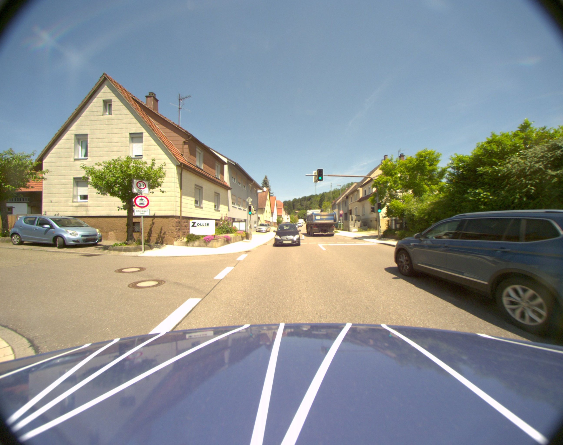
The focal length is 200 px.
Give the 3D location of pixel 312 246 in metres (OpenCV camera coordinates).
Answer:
(2.10, 1.52, 13.68)

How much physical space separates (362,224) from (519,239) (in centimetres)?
2779

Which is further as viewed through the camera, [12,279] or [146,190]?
[146,190]

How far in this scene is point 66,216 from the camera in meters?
12.4

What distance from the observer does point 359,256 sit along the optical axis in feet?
31.0

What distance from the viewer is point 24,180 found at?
10218 mm

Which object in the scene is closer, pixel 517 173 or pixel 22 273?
pixel 22 273

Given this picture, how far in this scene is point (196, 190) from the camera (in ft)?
48.0

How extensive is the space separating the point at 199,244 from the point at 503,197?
13529 mm

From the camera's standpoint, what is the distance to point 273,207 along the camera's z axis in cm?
5660

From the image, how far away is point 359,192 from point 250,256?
30535mm

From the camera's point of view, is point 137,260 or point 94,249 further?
point 94,249

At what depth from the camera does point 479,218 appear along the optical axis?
7.61 meters

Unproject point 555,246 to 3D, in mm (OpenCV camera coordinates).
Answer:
(4267, 339, 3087)

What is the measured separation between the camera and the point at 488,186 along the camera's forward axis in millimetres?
7523

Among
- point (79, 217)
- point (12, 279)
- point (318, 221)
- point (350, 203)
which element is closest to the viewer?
point (12, 279)

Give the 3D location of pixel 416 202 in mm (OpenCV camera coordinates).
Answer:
(9225, -1542, 13579)

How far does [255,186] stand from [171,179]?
2175 cm

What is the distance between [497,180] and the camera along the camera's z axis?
23.3 ft

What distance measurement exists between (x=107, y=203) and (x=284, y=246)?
11394 mm

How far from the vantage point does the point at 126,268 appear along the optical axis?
6826 millimetres

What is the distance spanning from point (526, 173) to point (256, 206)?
100ft

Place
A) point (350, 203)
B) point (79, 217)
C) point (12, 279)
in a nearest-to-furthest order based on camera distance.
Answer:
1. point (12, 279)
2. point (79, 217)
3. point (350, 203)
